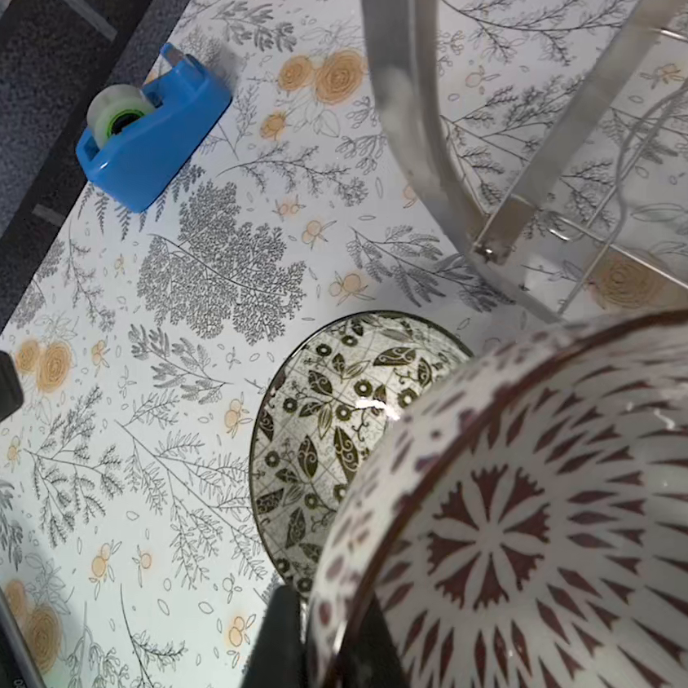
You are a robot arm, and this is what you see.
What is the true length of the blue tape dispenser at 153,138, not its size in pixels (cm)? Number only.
11.6
